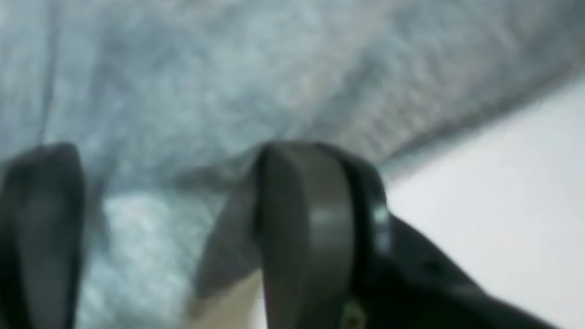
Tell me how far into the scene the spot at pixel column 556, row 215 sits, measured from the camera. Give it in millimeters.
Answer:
about 154 millimeters
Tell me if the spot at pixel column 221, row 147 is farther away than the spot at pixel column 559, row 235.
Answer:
no
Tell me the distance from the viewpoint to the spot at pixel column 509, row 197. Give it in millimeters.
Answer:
about 151 millimeters
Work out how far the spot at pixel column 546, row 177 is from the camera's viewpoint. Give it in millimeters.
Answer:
about 153 millimeters
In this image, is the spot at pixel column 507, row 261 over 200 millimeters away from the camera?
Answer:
no
